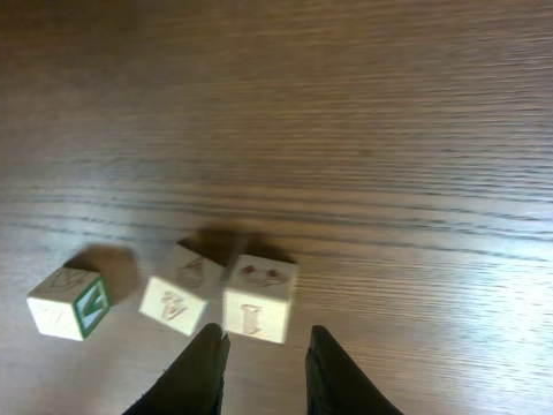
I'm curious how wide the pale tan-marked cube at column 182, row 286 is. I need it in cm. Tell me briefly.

3.0 cm or so.

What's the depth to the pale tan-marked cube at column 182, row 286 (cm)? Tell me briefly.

The depth is 18.3 cm.

